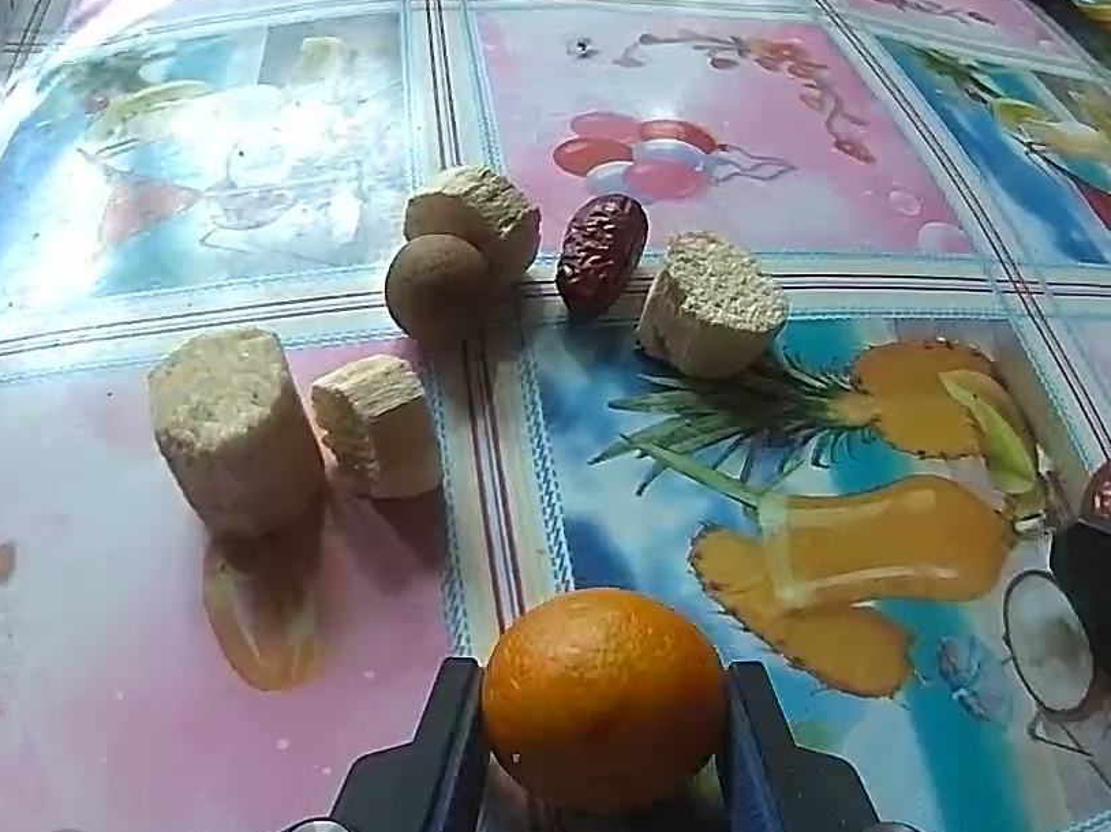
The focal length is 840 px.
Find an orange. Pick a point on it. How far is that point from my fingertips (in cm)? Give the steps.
Where the fingertips would meet: at (597, 708), depth ≈ 13.1 cm
Orange: at (605, 696), depth ≈ 10.3 cm
Forward = object depth - fingertip depth = 10.3 - 13.1 = -2.8 cm
Right of the fingertips ≈ 0.1 cm
Down from the fingertips ≈ -0.9 cm
Distance = sqrt(forward^2 + right^2 + down^2) = sqrt((-2.8)^2 + 0.1^2 + (-0.9)^2) = 2.9 cm
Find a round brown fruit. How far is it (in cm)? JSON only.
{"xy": [438, 289], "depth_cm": 15.8}
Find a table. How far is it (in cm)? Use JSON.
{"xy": [90, 633], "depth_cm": 13.0}
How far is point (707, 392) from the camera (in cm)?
17.5
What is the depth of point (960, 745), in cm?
14.2
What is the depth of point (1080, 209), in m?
0.24
